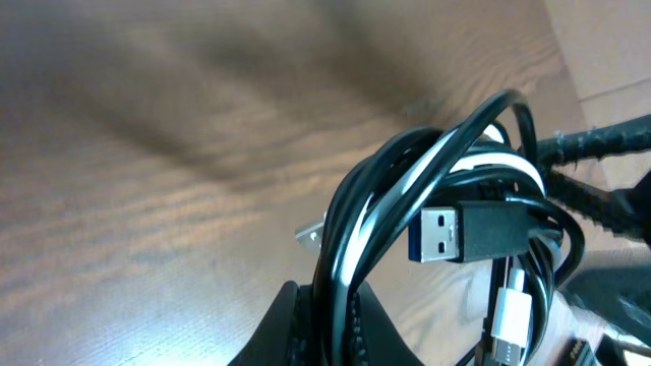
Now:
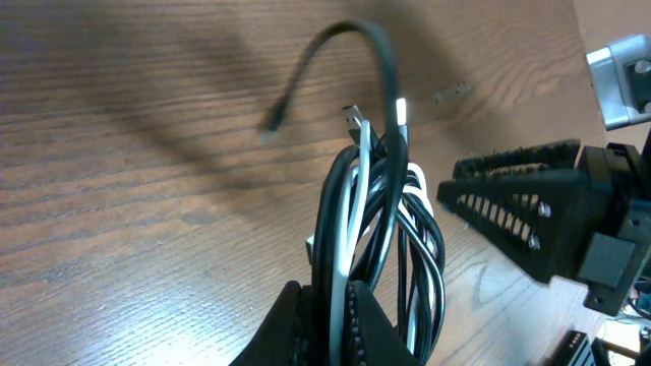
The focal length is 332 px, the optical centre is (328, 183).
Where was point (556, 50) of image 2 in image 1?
[531, 53]
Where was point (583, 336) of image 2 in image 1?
[584, 344]
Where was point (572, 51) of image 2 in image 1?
[547, 53]
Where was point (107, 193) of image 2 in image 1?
[46, 239]
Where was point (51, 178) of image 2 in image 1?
out of view
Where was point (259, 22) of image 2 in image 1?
[210, 50]
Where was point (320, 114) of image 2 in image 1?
[281, 137]
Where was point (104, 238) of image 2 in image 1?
[43, 287]
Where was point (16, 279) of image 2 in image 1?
out of view
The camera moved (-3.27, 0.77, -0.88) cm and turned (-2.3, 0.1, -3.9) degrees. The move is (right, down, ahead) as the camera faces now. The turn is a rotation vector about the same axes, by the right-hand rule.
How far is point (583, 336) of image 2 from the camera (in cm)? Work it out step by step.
Match in image 1: (584, 344)
Lens distortion: small
With the camera's turn undone = (584, 344) rotated by (2.3, -0.1, 3.9) degrees = (567, 344)
Parallax in x = 567 - 583 = -16 px
Pixels from centre = 567 - 328 = 239 px
Depth = (focal length × move right - pixels from centre × move ahead) / parallax = (332 × (-3.27) - 239 × (-0.88)) / (-16) = (-1085.64 - (-210.32)) / (-16) = -875.32 / (-16) = 54.7 cm
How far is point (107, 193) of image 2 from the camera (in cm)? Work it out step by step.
Match in image 1: (46, 239)
Lens distortion: small
With the camera's turn undone = (46, 239) rotated by (2.3, -0.1, 3.9) degrees = (44, 206)
Parallax in x = 44 - 107 = -63 px
Pixels from centre = 44 - 328 = -284 px
Depth = (focal length × move right - pixels from centre × move ahead) / parallax = (332 × (-3.27) - (-284) × (-0.88)) / (-63) = (-1085.64 - 249.92) / (-63) = -1335.56 / (-63) = 21.2 cm
